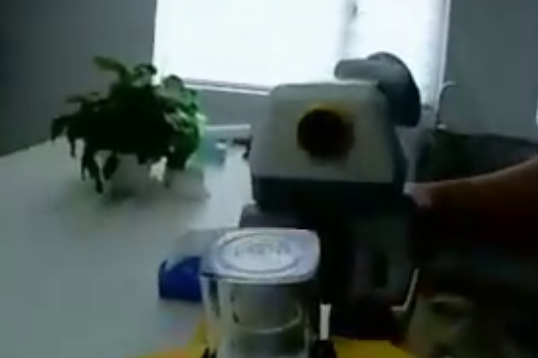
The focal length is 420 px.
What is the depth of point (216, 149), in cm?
151.3
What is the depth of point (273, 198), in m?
0.21
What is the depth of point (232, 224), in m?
0.96
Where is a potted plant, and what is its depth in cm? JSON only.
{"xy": [145, 121], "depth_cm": 102.3}
